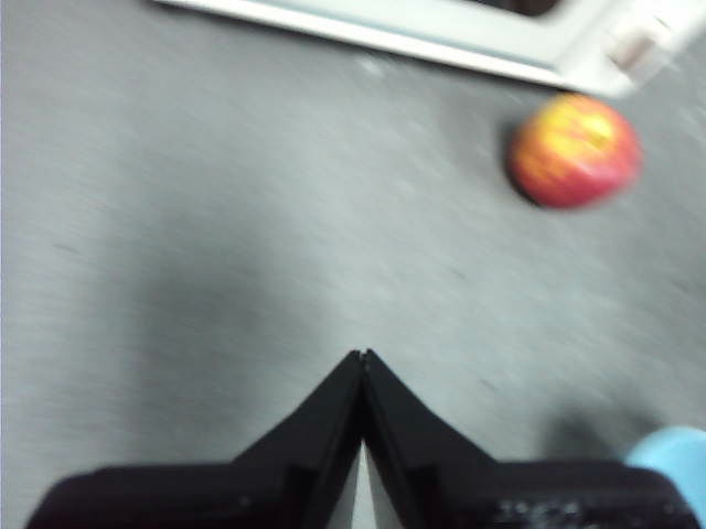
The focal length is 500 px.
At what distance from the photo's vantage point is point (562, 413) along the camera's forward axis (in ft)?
0.993

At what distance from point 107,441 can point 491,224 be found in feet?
0.844

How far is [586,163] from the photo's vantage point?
0.321 m

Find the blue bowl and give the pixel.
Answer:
(673, 468)

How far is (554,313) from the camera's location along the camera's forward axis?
1.087 feet

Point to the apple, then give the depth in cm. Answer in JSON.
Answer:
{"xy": [574, 150], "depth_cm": 32.2}

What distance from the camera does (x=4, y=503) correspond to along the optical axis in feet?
0.645

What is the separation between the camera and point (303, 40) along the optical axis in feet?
1.154

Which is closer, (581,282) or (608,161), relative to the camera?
(608,161)

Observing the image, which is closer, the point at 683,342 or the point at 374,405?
the point at 374,405

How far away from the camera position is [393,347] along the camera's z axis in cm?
28.1

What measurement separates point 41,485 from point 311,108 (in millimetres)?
250

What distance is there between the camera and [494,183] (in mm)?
360

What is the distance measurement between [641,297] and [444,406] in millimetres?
188

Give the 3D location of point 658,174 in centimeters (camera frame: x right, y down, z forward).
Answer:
(25.3, -7.7, 43.0)

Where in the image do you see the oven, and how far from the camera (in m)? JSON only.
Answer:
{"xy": [463, 39], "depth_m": 0.350}

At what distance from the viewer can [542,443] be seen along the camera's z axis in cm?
29.0

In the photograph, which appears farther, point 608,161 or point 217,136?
point 608,161

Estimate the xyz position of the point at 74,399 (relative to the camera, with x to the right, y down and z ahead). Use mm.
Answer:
(-125, 59, 219)

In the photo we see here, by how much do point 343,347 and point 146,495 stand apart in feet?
0.718
